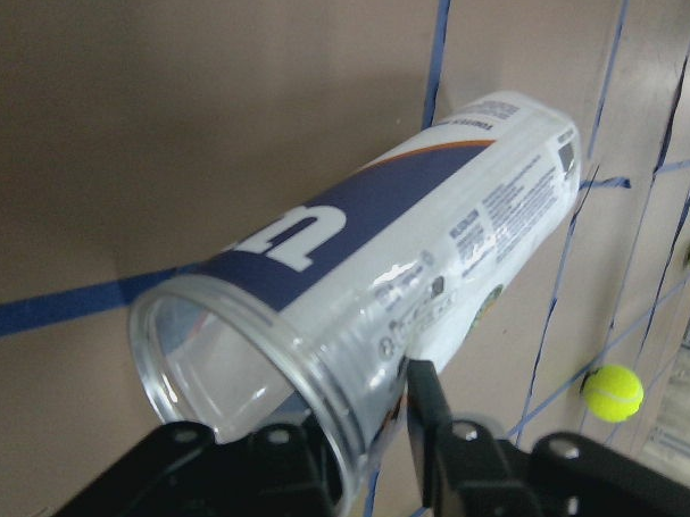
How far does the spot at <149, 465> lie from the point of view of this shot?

Around 9.8 centimetres

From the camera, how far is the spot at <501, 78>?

Around 30.6 centimetres

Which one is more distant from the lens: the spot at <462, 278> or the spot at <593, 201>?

The spot at <593, 201>

